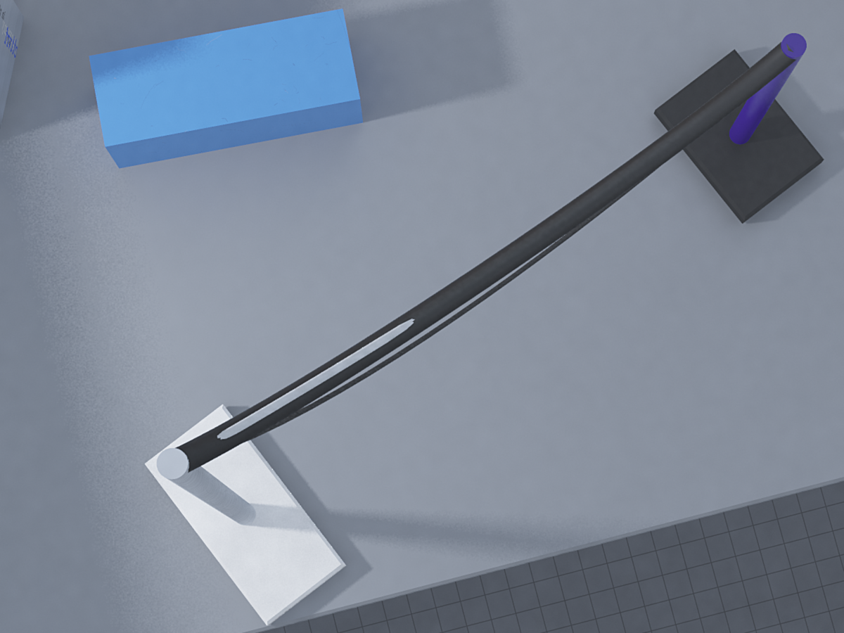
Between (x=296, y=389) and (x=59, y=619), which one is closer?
(x=296, y=389)

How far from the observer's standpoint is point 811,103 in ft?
5.080

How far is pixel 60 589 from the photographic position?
1.507 m

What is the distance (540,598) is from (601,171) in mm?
873

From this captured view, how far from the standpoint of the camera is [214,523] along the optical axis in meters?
1.497

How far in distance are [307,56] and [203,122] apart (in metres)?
0.077

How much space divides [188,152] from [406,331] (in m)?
0.371

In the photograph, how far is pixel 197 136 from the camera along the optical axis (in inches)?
58.95

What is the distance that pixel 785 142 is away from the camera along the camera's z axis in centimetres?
152.9

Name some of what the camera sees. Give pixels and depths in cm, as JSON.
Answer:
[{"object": "block", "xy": [226, 88], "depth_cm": 148.1}]

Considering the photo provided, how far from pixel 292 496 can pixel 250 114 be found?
0.797 feet

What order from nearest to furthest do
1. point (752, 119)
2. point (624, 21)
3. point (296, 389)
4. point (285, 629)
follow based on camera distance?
1. point (296, 389)
2. point (752, 119)
3. point (624, 21)
4. point (285, 629)

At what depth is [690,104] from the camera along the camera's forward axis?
1.533 m

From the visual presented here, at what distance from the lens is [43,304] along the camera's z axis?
1532 mm

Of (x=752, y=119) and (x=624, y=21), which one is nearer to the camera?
(x=752, y=119)

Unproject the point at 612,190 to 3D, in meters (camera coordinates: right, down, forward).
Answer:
(0.105, -0.069, 1.295)

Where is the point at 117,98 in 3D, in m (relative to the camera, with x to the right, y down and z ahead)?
(-0.190, -0.136, 1.480)

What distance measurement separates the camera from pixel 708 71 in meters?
1.537
